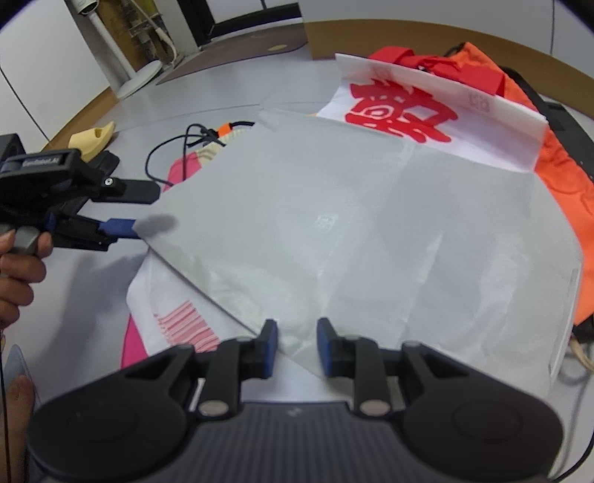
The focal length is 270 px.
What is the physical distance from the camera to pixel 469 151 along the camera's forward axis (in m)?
0.20

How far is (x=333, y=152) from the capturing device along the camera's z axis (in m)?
0.21

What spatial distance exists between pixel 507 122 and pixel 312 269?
223 millimetres

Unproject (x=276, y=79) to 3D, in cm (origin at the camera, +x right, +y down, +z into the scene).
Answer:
(-3.6, -33.9, 43.7)

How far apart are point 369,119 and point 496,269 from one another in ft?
0.63

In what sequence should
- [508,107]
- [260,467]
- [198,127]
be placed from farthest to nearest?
1. [198,127]
2. [508,107]
3. [260,467]

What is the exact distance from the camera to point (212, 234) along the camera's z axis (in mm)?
191

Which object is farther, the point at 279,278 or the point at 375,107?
the point at 375,107

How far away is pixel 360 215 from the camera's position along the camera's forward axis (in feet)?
0.57

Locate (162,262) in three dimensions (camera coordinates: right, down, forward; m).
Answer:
(-0.104, -0.001, 0.201)

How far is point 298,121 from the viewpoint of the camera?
266 millimetres

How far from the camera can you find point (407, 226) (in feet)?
0.53

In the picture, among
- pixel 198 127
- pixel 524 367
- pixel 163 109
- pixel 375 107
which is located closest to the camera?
pixel 524 367

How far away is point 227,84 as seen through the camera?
0.49 meters

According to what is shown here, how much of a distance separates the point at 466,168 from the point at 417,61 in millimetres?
144

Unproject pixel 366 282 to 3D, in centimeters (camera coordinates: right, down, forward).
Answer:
(3.8, 1.0, 15.1)

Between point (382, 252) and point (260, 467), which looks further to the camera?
point (382, 252)

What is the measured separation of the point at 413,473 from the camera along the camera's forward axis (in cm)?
3.5

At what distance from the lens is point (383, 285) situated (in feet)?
0.48

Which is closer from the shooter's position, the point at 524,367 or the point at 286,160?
the point at 524,367

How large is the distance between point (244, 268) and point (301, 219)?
0.160 feet

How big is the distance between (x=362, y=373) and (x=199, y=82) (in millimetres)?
754

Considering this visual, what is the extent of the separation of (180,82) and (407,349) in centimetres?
88.8
